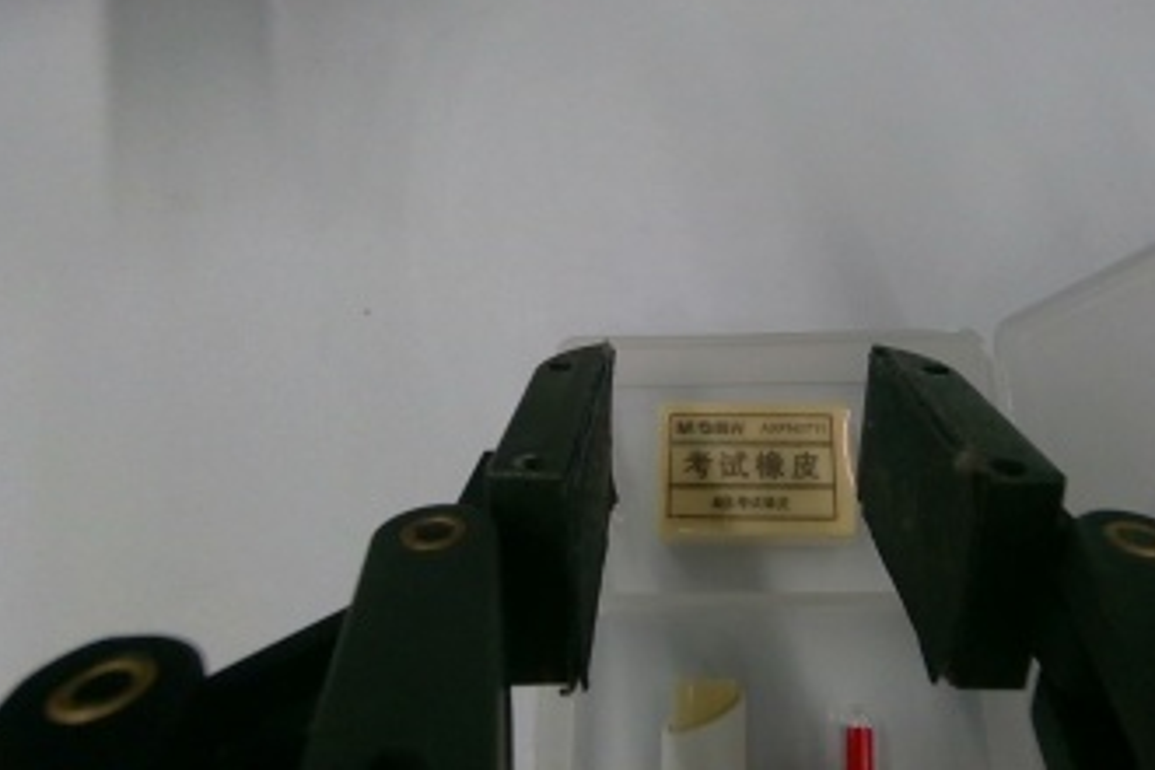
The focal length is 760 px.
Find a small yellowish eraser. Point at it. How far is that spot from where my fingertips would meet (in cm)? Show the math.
Where the fingertips would meet: pixel (724, 394), depth: about 11.2 cm
Small yellowish eraser: pixel (754, 460), depth: about 11.9 cm
Forward = object depth - fingertip depth = 11.9 - 11.2 = 0.7 cm
Right of the fingertips: about 0.5 cm
Down from the fingertips: about 1.1 cm
Straight-line distance = sqrt(forward^2 + right^2 + down^2) = sqrt(0.7^2 + 0.5^2 + 1.1^2) = 1.4 cm
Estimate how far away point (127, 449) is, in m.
0.15
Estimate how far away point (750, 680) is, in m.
0.13
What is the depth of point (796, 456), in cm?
11.3
